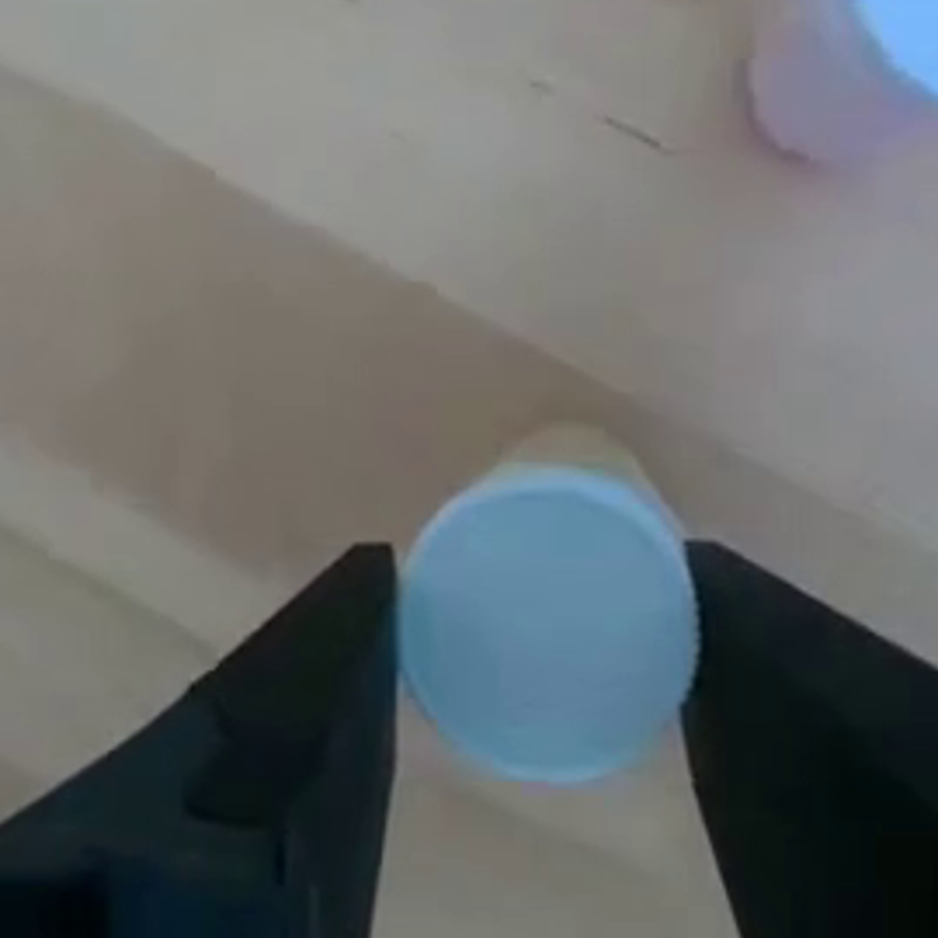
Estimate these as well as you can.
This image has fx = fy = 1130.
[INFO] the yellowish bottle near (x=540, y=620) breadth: 28 millimeters.
